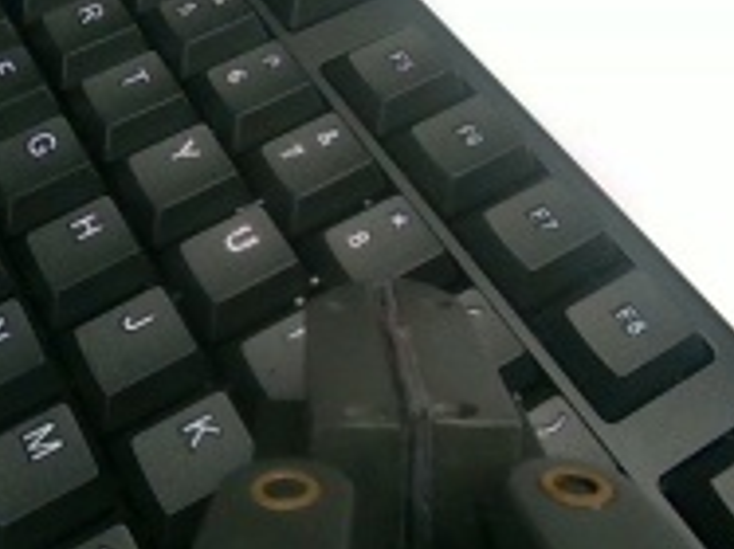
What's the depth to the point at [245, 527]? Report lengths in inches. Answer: 2.5 in
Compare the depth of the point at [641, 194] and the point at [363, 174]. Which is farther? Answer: The point at [641, 194]
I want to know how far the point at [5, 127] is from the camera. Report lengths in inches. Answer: 5.4 in
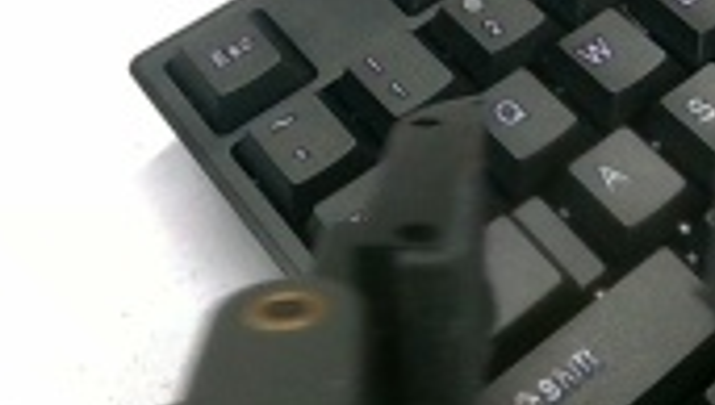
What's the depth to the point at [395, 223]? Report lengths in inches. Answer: 3.3 in
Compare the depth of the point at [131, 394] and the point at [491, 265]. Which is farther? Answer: The point at [131, 394]
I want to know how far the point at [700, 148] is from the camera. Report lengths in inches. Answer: 5.1 in
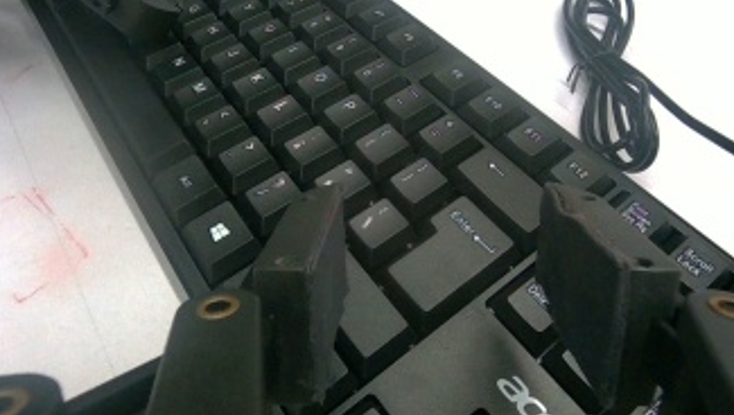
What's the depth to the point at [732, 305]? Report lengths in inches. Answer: 2.5 in
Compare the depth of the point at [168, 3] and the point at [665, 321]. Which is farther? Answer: The point at [168, 3]
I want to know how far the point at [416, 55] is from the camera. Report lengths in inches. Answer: 7.3 in
